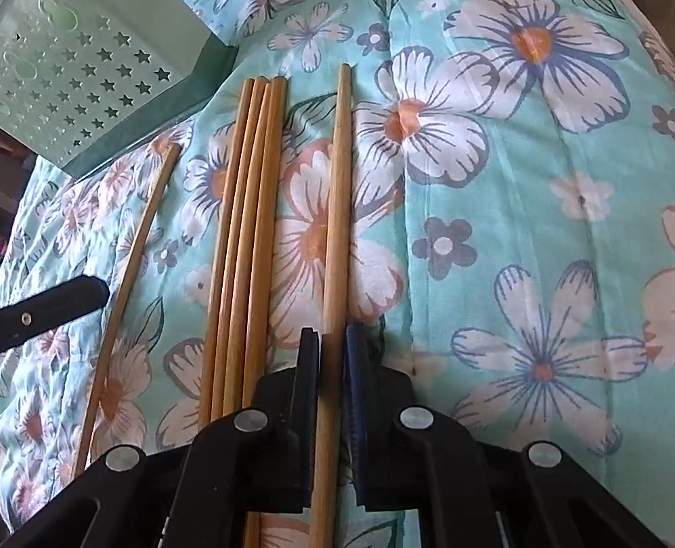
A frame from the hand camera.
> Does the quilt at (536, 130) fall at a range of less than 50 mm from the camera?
No.
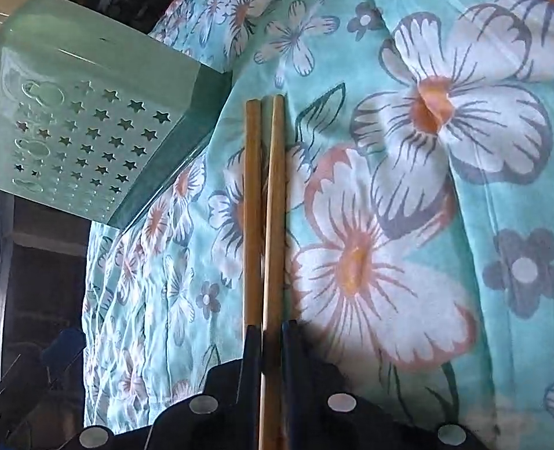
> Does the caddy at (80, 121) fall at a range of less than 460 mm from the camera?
Yes.
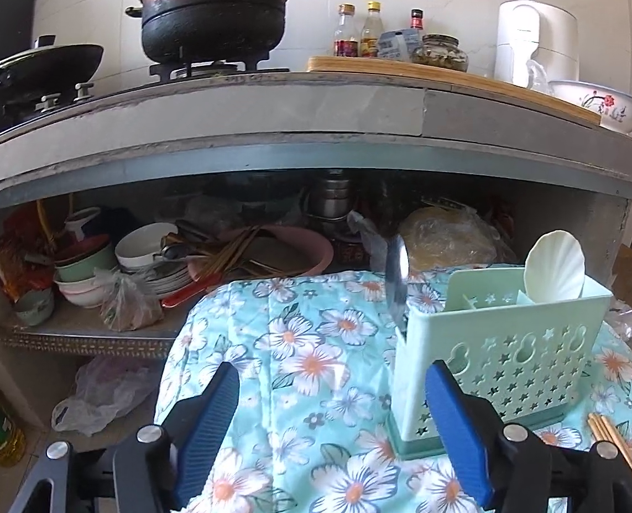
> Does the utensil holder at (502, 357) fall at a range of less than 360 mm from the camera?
Yes.
